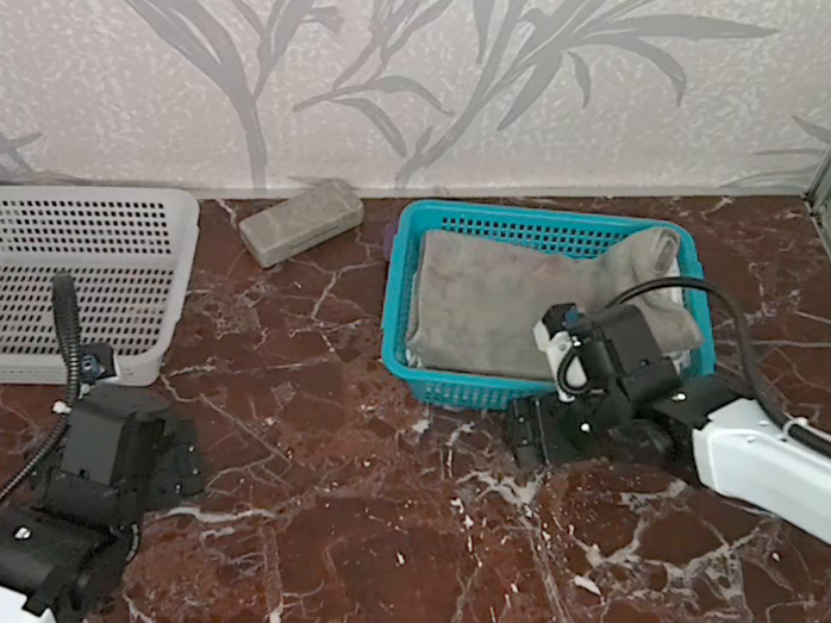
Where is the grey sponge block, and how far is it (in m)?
(329, 209), 1.195 m
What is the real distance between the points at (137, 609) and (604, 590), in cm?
47.3
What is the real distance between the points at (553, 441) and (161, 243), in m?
0.59
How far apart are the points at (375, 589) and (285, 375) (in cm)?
28.1
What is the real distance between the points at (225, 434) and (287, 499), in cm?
11.0
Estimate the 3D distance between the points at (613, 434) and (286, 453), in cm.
41.8
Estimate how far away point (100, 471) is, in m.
0.59
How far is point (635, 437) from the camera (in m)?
0.68
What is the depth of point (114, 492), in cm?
59.4
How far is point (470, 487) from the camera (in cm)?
96.3
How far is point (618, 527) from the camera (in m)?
0.94
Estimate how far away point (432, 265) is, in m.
1.06
